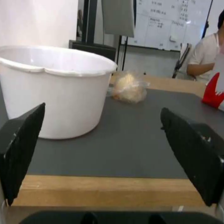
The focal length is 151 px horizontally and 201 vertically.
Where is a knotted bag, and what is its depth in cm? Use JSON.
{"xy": [128, 88], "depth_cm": 41.0}
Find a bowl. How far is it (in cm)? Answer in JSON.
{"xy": [56, 93], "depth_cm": 20.8}
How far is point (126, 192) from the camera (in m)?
0.20
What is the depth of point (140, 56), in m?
2.97
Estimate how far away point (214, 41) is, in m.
1.79
